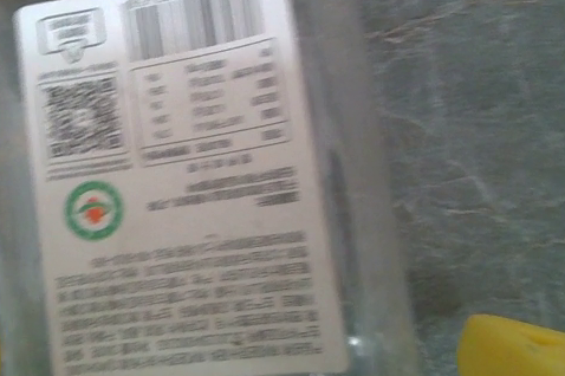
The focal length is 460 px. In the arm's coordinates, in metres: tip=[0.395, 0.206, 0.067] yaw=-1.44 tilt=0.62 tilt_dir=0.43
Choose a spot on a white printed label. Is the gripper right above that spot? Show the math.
White printed label: pixel (186, 180)
Where the gripper would land: (227, 336)
Offset right in the picture ~ -0.007 m
Offset up in the picture ~ 0.031 m
Picture right, in the arm's axes = (cos(yaw), sin(yaw)) = (cos(-1.44), sin(-1.44)) = (0.130, -0.991)
Picture up, in the arm's axes = (-sin(yaw), cos(yaw)) = (0.991, 0.130)
Move = offset right * picture right + offset up * picture up = -0.007 * (0.130, -0.991) + 0.031 * (0.991, 0.130) = (0.030, 0.011) m
Goal = tip + move = (0.395, 0.206) + (0.030, 0.011) = (0.425, 0.217) m
Length of the move = sqrt(0.030**2 + 0.011**2) = 0.032 m
Lined up (within 0.02 m)? 0.032 >= 0.02, so no
